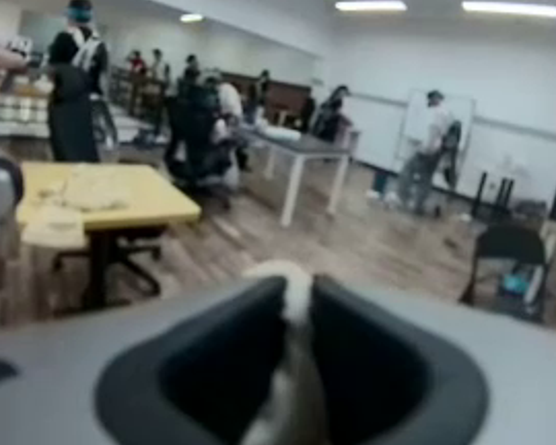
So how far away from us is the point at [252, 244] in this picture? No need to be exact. ~2.6 metres
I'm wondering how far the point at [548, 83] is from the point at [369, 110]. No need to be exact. ~3.3 metres
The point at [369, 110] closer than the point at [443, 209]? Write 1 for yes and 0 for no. 0
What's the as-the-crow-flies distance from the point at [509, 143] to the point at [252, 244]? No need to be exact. ~4.4 metres
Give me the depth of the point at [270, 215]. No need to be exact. ~3.2 metres
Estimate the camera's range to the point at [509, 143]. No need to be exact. ~4.1 metres
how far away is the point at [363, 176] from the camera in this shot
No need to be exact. ~5.4 metres
